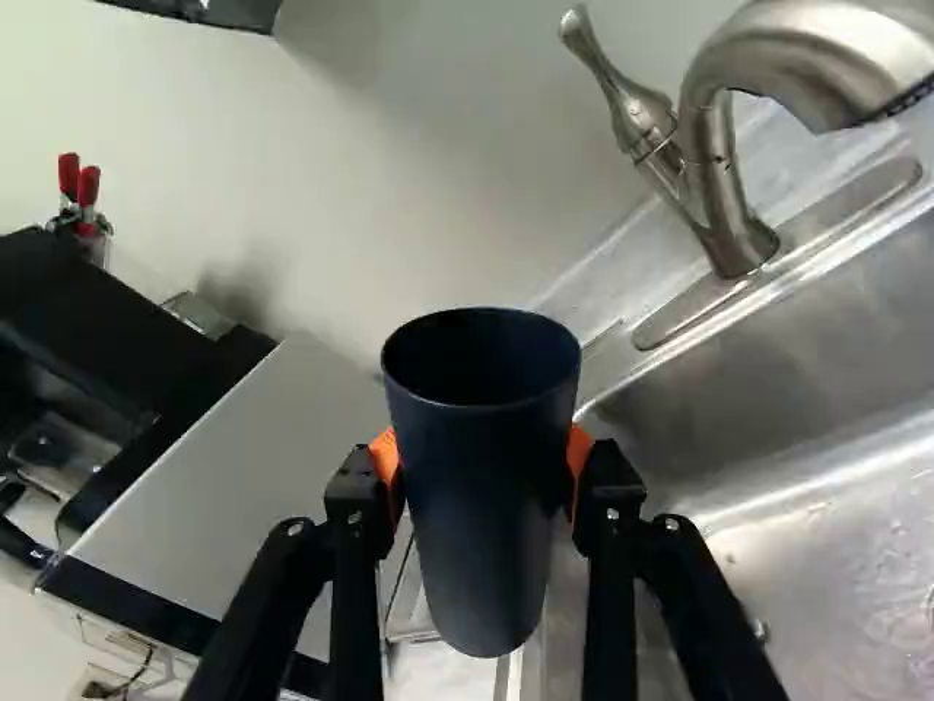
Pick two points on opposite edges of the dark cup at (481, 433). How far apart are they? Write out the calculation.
Real span ≈ 15.9 cm
Opposite edges: (481, 308), (481, 656)
Span in the image = 656 − 308 = 348 px
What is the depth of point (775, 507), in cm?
37.2
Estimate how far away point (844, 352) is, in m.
0.307
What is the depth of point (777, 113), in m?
0.326
